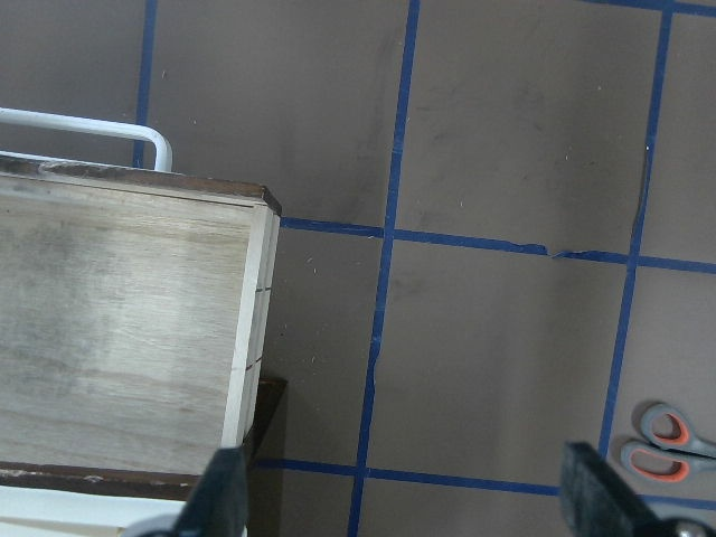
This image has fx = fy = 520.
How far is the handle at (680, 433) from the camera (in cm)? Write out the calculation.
Real span ≈ 3.3 cm
Edges: (668, 449), (689, 423)
Span in pixels = √((689 - 668)² + (449 - 423)²) = 33 px
Depth = focal length · real span / span in pixels = 520 · 3.3 / 33 = 52.0 cm
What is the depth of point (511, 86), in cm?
48.7
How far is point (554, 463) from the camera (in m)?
0.518
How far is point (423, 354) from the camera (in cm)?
50.8
